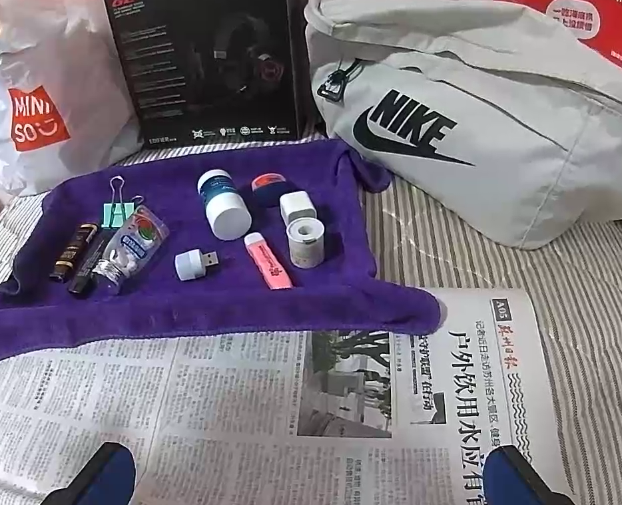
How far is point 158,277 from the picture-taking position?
13.47 inches

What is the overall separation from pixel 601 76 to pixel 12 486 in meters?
0.533

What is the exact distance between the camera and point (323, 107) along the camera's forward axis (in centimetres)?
46.2

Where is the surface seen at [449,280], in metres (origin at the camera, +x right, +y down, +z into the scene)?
(0.115, 0.021, 0.327)

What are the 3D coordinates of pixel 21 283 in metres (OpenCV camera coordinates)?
(-0.276, 0.016, 0.321)

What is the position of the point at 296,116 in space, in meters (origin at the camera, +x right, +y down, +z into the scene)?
(-0.018, -0.170, 0.488)

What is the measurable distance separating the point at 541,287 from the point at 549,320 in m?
0.036

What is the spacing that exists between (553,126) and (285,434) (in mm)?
300

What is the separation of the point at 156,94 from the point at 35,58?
0.544ft

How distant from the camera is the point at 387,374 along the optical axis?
0.267m

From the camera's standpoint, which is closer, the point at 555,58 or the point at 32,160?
the point at 555,58

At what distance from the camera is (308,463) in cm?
22.4

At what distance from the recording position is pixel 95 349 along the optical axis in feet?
0.975

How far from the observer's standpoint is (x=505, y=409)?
23.7 cm

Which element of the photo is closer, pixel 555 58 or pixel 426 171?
pixel 555 58

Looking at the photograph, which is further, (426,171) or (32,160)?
(32,160)

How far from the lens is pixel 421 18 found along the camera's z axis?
33.9 cm

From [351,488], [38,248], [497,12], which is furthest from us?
[38,248]

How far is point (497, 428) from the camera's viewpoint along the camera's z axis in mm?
228

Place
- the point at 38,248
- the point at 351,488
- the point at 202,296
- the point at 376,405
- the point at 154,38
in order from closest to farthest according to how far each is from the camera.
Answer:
the point at 351,488, the point at 376,405, the point at 202,296, the point at 38,248, the point at 154,38

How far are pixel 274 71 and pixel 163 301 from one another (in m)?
0.307

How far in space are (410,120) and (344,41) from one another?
0.383ft

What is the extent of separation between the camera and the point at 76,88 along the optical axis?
0.400 metres
